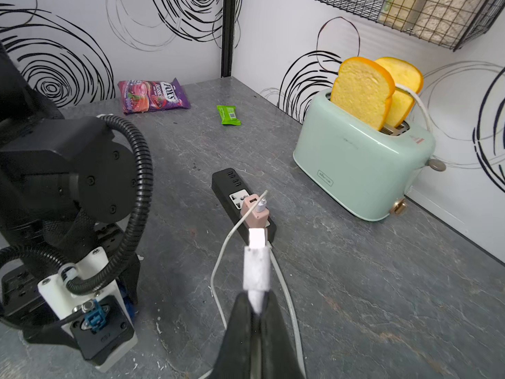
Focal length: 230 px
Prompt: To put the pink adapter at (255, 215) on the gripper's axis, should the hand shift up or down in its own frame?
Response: Go down.

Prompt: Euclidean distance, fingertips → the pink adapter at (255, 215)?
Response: Around 9.4 inches to the pink adapter at (255, 215).

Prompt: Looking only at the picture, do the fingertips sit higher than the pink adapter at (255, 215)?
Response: No.

